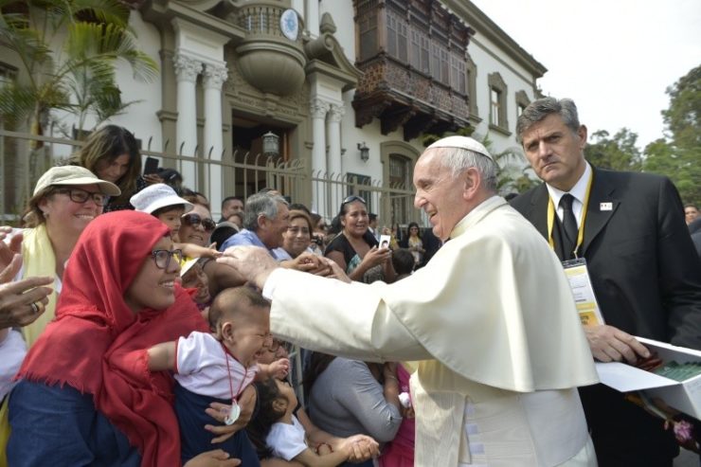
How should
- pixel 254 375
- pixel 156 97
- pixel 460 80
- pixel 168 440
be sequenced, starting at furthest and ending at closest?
pixel 460 80 → pixel 156 97 → pixel 254 375 → pixel 168 440

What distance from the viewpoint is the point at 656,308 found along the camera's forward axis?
84.8 inches

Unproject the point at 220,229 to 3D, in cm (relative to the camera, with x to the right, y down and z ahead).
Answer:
(-119, -3, 434)

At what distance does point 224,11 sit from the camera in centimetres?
981

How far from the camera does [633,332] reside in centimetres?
215

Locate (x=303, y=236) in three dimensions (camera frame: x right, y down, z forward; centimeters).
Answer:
(-41, 2, 415)

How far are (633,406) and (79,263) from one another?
2.43 m

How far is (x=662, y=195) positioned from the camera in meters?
2.21

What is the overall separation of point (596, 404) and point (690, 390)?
0.69 meters

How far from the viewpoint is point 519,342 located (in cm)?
147

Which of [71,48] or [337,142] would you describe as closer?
[71,48]

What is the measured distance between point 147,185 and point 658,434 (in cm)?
371

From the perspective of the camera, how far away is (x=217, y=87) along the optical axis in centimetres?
952

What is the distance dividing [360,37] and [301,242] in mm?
11131

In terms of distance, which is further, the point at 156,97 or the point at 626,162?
the point at 626,162

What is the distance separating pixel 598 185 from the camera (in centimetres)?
238

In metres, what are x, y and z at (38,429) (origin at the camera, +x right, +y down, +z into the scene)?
(-0.99, 0.62, 1.51)

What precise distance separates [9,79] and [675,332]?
851cm

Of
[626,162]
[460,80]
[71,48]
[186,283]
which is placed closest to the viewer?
[186,283]

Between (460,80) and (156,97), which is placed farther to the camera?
(460,80)

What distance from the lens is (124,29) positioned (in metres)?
6.91

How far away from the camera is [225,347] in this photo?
2043mm

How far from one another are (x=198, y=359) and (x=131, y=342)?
0.25 meters
